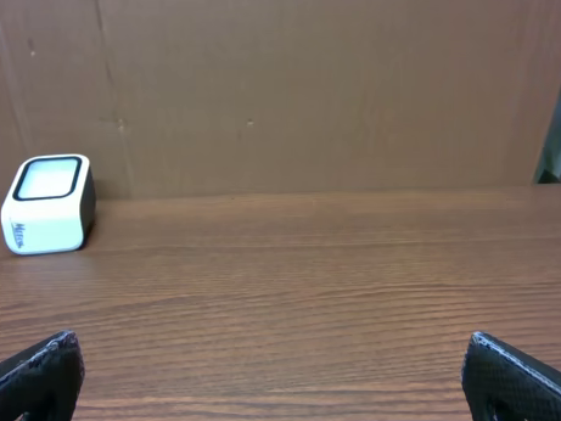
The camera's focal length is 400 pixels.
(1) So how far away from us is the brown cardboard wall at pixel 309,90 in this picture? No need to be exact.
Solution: 57 centimetres
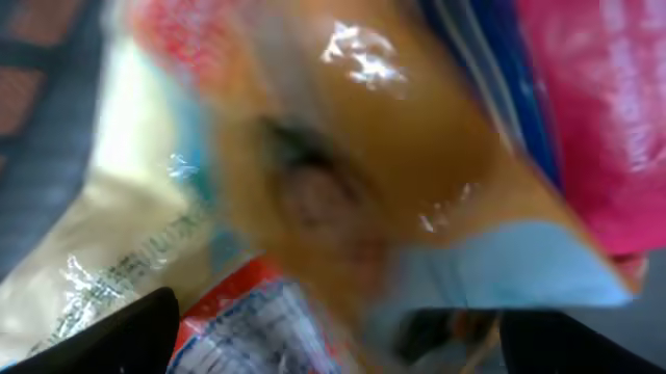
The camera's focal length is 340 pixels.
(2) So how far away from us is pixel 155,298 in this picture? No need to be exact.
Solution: 8 centimetres
